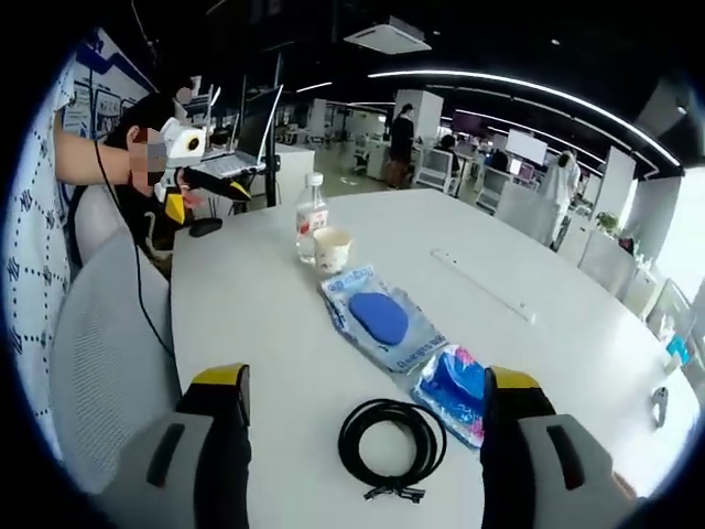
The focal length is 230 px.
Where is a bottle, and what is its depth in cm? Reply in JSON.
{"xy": [312, 208], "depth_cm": 40.1}
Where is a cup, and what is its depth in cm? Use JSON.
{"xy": [332, 241], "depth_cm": 39.7}
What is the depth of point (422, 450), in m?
0.188
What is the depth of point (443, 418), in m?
0.227
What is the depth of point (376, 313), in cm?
35.9
